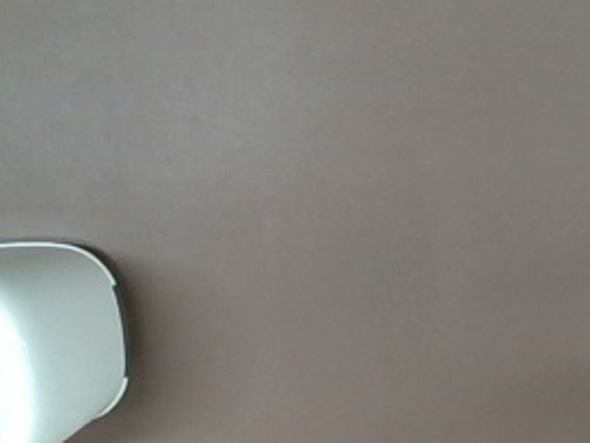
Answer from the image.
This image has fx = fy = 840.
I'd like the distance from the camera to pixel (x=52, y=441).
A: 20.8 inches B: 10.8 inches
A
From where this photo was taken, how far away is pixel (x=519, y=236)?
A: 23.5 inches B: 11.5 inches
A
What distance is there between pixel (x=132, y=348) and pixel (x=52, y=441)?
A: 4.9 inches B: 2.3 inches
A
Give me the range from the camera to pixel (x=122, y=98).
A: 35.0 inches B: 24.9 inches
B
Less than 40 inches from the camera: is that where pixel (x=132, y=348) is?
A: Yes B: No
A
